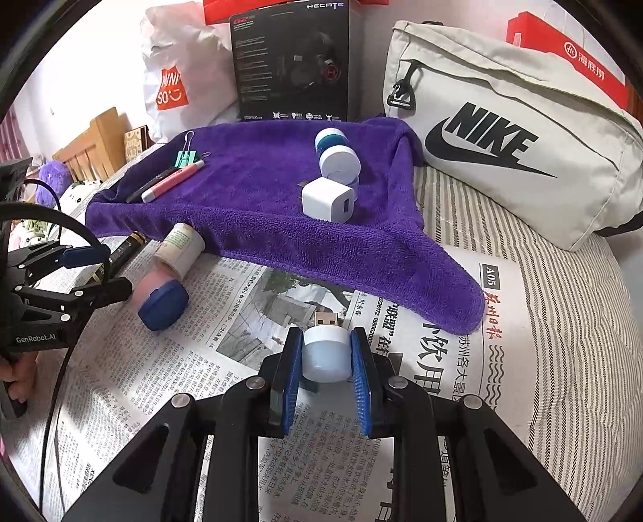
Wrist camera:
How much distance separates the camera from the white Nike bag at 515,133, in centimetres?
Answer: 15.3
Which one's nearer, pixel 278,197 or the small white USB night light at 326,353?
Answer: small white USB night light at 326,353
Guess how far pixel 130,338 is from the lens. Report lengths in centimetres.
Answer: 12.2
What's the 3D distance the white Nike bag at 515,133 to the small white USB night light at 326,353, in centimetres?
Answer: 24.8
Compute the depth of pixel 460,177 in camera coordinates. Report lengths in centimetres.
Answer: 23.2
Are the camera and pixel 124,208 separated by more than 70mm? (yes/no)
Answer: yes
